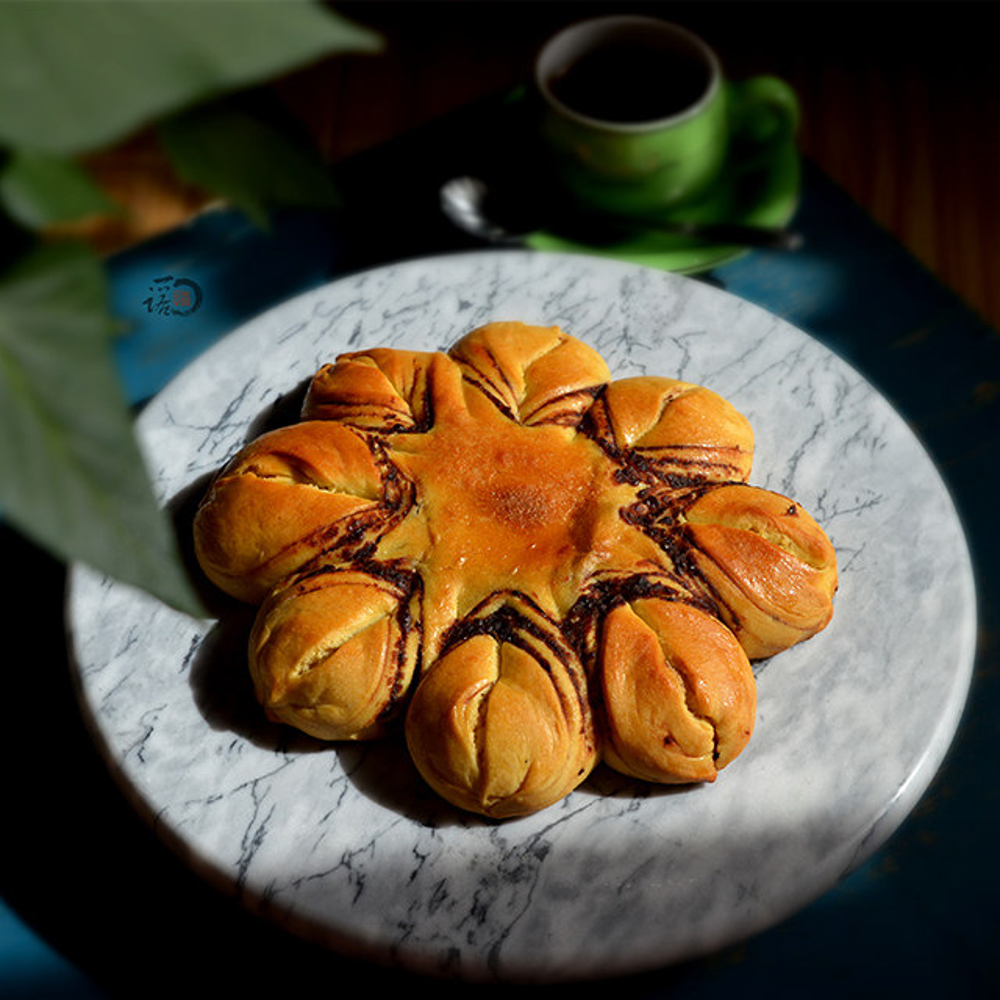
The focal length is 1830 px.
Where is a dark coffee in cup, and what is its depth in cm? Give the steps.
Location: (632, 82)
Edge pixels: (549, 86), (711, 78)
Apparent size = sqrt((711 - 549)^2 + (86 - 78)^2) = 162 px
True size ≈ 7.0 cm
Distance from the camera = focal length * true size / apparent size = 1830 * 7.0 / 162 = 79.1 cm
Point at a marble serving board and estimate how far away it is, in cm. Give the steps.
Location: (611, 827)
Edge pixels: (92, 727), (974, 602)
Apparent size = sqrt((974 - 92)^2 + (727 - 602)^2) = 891 px
True size ≈ 29.9 cm
Distance from the camera = focal length * true size / apparent size = 1830 * 29.9 / 891 = 61.4 cm
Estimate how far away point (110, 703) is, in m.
0.62
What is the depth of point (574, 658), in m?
0.59
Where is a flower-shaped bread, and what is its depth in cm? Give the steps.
Location: (513, 566)
Edge pixels: (194, 524), (832, 613)
Apparent size = sqrt((832 - 194)^2 + (613 - 524)^2) = 644 px
True size ≈ 21.3 cm
Distance from the camera = focal length * true size / apparent size = 1830 * 21.3 / 644 = 60.5 cm
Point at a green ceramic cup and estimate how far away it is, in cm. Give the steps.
Location: (644, 113)
Edge pixels: (541, 107), (794, 119)
Apparent size = sqrt((794 - 541)^2 + (119 - 107)^2) = 253 px
True size ≈ 10.8 cm
Distance from the camera = focal length * true size / apparent size = 1830 * 10.8 / 253 = 78.1 cm
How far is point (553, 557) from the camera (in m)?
0.60
